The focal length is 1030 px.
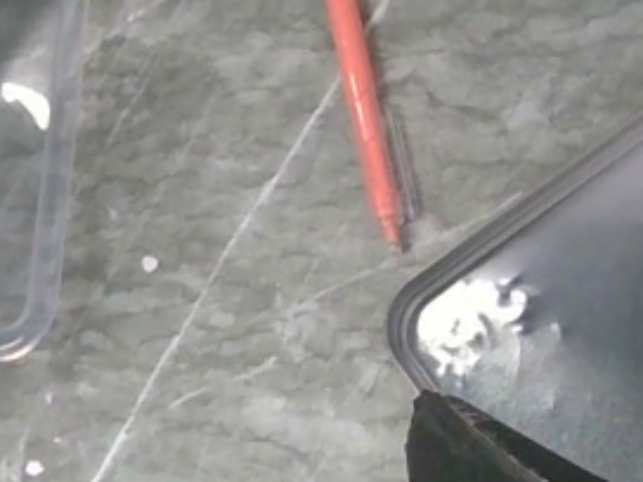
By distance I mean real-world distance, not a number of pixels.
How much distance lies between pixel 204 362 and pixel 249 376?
1.9 cm

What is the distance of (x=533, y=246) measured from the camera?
36.7cm

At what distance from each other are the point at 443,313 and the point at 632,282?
6.1cm

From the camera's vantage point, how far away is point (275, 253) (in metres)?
0.39

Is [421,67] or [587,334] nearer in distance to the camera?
[587,334]

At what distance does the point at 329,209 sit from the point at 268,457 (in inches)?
3.74

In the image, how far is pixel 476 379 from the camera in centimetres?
36.1

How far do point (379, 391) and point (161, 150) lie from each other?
133 mm

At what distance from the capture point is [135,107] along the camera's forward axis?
426 mm

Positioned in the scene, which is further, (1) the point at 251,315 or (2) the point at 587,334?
(1) the point at 251,315

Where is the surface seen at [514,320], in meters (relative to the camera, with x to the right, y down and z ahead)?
(0.064, 0.027, 0.363)

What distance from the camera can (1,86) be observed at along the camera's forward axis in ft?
1.47

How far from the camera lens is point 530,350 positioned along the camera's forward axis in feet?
1.18

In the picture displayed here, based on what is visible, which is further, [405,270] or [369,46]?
[369,46]

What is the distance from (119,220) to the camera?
415 mm

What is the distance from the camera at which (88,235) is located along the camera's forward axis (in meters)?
0.42

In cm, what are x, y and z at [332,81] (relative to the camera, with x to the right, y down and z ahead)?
(0.2, -6.1, 40.4)

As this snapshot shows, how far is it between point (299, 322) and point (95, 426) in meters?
0.09

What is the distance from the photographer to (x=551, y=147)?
1.228ft

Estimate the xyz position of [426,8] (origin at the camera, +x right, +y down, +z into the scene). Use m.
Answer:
(0.037, -0.087, 0.400)

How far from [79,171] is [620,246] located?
0.700 ft
